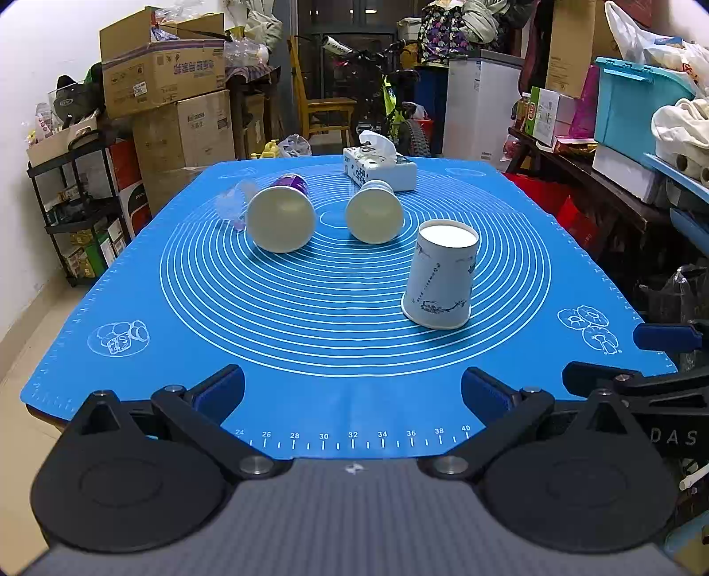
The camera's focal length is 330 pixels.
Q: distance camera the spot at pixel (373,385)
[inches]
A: 9.2 in
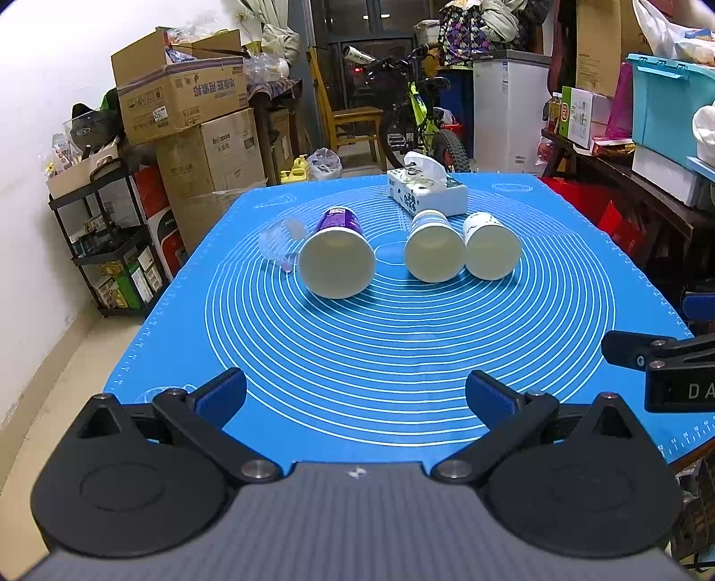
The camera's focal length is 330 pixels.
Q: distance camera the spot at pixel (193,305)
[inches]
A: 14.9 in
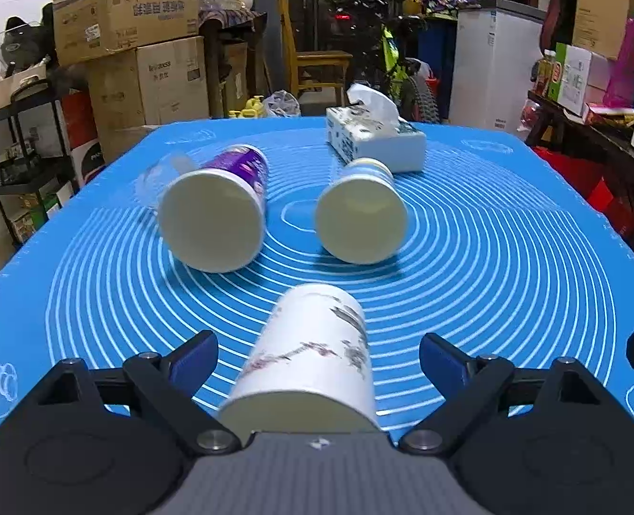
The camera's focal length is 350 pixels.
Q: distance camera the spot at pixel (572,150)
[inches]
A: 37.9 in
